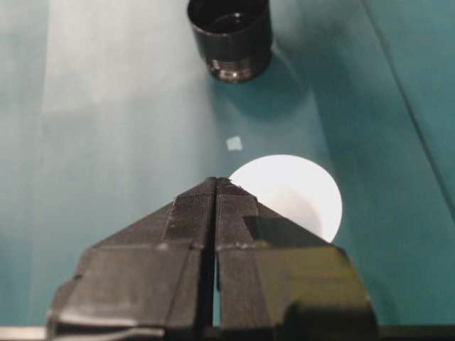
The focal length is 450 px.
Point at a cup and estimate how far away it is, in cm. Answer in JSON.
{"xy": [291, 192], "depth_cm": 31.5}
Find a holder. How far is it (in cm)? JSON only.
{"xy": [229, 36], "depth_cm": 35.6}
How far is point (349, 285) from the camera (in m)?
0.060
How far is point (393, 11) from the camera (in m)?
0.438
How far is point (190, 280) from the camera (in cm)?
6.0
